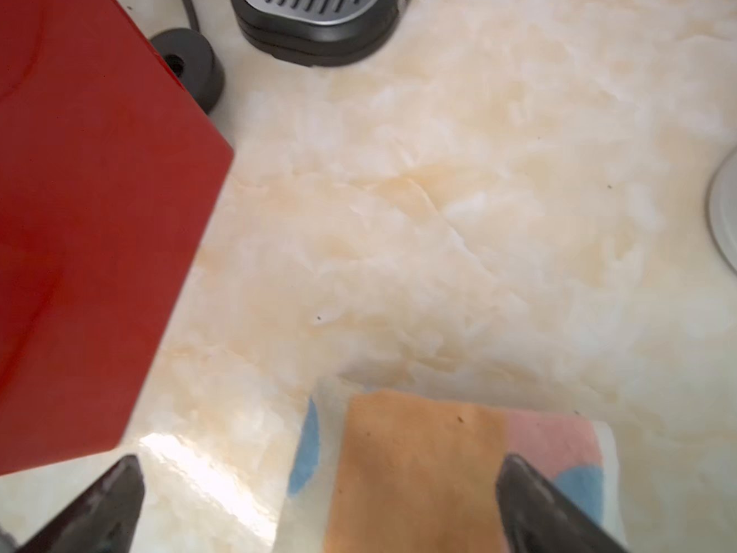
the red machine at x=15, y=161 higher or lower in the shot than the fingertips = higher
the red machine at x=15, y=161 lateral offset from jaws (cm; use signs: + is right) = -10.1
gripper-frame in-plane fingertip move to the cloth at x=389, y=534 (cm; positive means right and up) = [2.5, -5.3]
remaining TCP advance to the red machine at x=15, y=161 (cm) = 6.1
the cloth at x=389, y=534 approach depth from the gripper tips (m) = 0.019
